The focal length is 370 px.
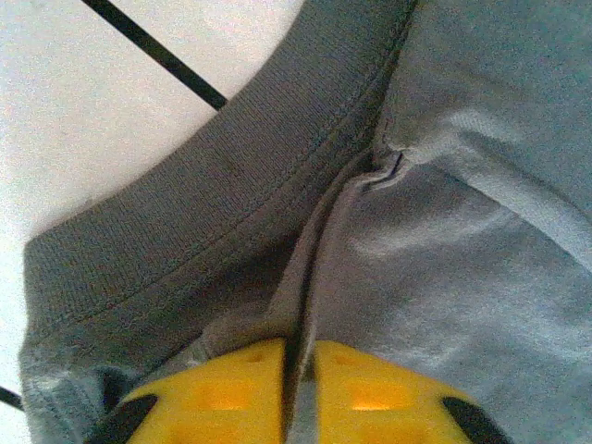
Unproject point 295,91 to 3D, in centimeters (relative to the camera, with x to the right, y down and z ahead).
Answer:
(0.0, -3.5, 9.6)

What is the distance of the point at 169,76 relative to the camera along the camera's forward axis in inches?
3.58

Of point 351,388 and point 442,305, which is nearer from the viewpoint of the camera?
point 351,388

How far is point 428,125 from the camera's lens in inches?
3.83

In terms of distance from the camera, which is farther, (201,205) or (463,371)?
(463,371)

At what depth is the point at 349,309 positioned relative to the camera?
3.93 inches

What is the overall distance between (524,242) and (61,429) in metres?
0.139

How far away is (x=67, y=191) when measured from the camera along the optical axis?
0.304 ft

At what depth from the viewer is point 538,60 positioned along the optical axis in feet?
0.334

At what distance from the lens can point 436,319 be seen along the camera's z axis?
107 millimetres

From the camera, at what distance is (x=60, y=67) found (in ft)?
0.284

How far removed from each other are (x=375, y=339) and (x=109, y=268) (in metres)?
0.073

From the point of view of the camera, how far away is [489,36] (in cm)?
10.0

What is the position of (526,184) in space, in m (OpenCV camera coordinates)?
(0.067, -0.011, 0.105)

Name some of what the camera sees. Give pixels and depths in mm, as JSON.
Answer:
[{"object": "grey cloth", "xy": [462, 231], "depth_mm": 105}, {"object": "ribbed collar", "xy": [213, 213], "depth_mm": 94}]

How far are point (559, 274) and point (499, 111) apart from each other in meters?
0.055

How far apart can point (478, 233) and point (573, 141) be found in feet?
0.130
